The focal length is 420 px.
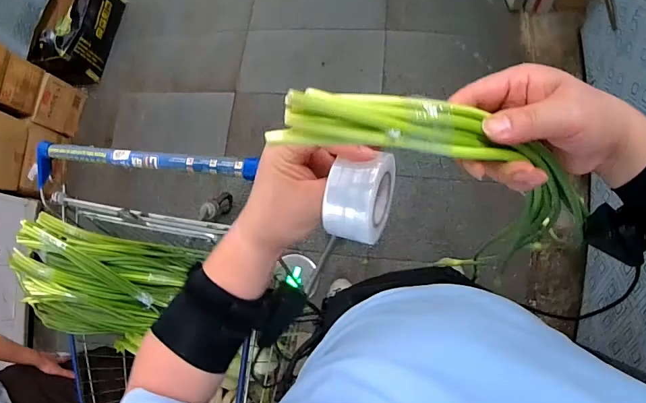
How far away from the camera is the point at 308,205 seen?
1.068 feet

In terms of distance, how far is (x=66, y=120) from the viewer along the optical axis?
5.565 ft

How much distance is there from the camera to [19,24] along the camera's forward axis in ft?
4.940

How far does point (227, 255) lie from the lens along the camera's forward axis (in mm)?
352

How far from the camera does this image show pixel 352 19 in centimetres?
164.7

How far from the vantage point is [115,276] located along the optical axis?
768mm

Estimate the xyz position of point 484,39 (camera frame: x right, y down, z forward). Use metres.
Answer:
(0.680, -0.659, 1.549)

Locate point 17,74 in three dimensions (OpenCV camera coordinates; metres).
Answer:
(-1.308, -0.505, 1.368)

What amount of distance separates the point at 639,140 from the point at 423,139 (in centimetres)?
17.6

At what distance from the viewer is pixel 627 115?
23.1 cm

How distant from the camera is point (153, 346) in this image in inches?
14.34

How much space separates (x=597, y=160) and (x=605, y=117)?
1.58 inches

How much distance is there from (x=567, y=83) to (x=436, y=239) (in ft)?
4.305

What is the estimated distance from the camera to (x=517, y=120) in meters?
0.231

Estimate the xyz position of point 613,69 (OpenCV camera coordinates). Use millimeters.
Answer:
(1010, -420, 1125)

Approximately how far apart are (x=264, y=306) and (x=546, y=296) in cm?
136.5

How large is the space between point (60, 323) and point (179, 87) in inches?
49.51
